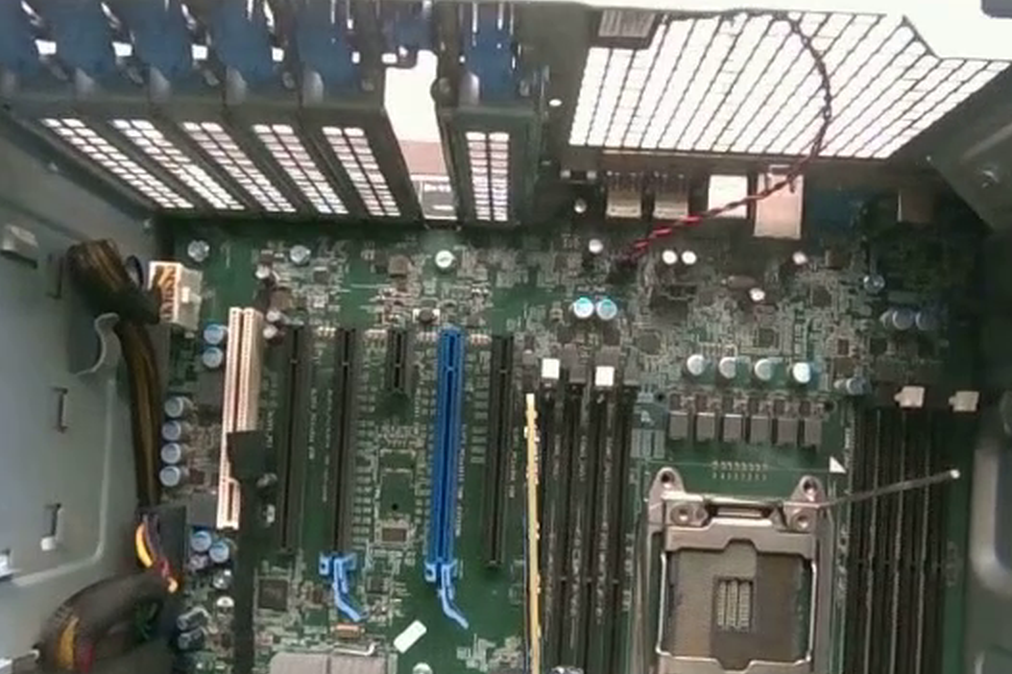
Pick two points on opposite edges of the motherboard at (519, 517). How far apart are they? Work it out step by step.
Real size ≈ 30.7 cm
Edges: (188, 515), (964, 521)
Size in the image = √((964 - 188)² + (521 - 515)²) = 776 px
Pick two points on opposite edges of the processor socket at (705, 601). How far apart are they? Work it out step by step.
Real size ≈ 7.8 cm
Edges: (633, 597), (831, 608)
Size in the image = √((831 - 633)² + (608 - 597)²) = 198 px
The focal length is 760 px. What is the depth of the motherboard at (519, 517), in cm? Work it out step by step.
Depth = focal length · real size / size in the image = 760 · 30.7 / 776 = 30.1 cm
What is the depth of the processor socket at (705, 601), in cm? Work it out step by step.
Depth = focal length · real size / size in the image = 760 · 7.8 / 198 = 29.9 cm
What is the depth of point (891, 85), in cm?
21.1
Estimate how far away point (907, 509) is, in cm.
29.3
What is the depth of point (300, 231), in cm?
30.5
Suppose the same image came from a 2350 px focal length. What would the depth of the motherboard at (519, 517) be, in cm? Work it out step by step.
Depth = focal length · real size / size in the image = 2350 · 30.7 / 776 = 93.0 cm
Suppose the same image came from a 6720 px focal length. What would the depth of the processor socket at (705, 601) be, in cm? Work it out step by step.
Depth = focal length · real size / size in the image = 6720 · 7.8 / 198 = 264.7 cm
